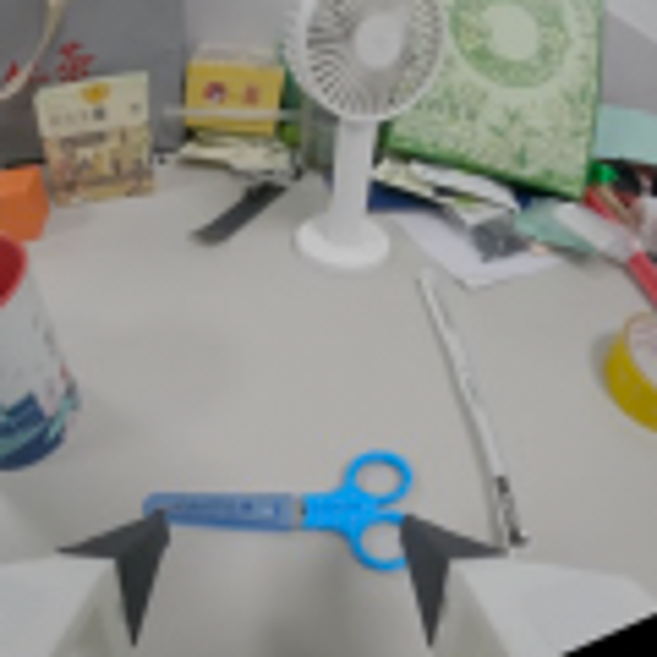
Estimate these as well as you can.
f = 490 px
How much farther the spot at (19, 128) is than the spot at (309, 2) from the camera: 0.16 m.
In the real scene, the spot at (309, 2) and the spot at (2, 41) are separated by 0.31 m, point to point.
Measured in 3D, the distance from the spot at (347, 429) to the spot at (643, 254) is 0.34 m.
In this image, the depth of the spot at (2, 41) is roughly 0.30 m.
